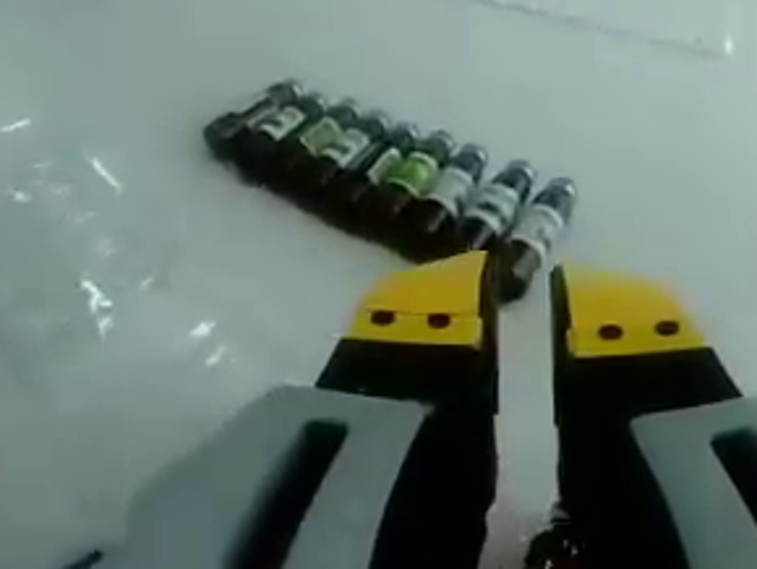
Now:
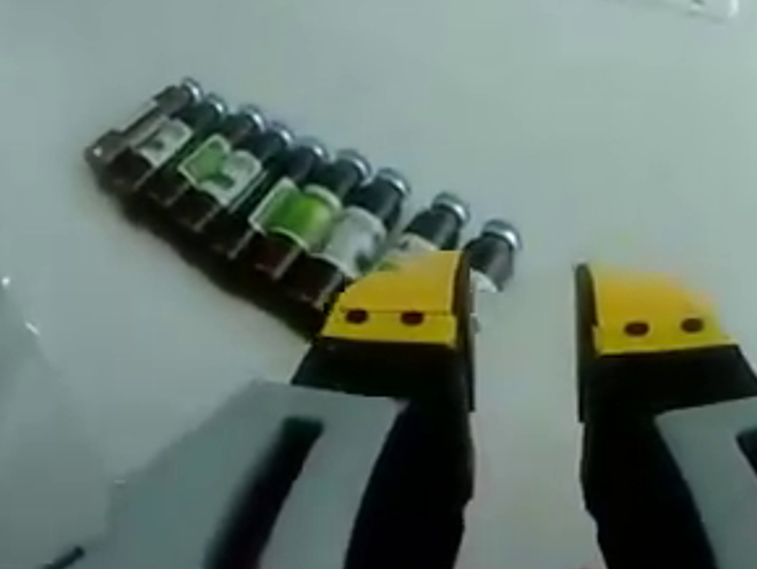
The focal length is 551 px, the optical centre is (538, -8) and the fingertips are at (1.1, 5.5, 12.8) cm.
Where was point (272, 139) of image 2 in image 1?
[373, 123]
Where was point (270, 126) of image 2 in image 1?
[368, 114]
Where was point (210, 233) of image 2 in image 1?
[331, 186]
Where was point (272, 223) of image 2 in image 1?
[387, 176]
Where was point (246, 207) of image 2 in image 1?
[362, 167]
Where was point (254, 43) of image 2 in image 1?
[328, 62]
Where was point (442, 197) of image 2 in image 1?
[516, 162]
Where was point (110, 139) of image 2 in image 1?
[229, 120]
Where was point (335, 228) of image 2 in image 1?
[437, 180]
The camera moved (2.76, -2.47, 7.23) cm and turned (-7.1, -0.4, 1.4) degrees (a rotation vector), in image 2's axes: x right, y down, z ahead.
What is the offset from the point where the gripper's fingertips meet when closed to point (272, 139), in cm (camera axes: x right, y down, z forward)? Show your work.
Match in image 1: (373, 123)
Lens distortion: too large to triangulate
Depth ≈ 19.7 cm
Right of the camera ≈ -10.7 cm
Down from the camera ≈ 5.9 cm
Offset = (right, down, depth) - fingertips = (-10.7, 5.9, 19.7) - (1.1, 5.5, 12.8) = (-11.8, 0.4, 6.9) cm
Is that point where the fingertips would close? no
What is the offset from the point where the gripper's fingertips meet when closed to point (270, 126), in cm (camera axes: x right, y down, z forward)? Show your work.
Match in image 1: (368, 114)
Lens distortion: too large to triangulate
Depth ≈ 20.4 cm
Right of the camera ≈ -11.1 cm
Down from the camera ≈ 5.6 cm
Offset = (right, down, depth) - fingertips = (-11.1, 5.6, 20.4) - (1.1, 5.5, 12.8) = (-12.2, 0.1, 7.6) cm
Is that point where the fingertips would close? no
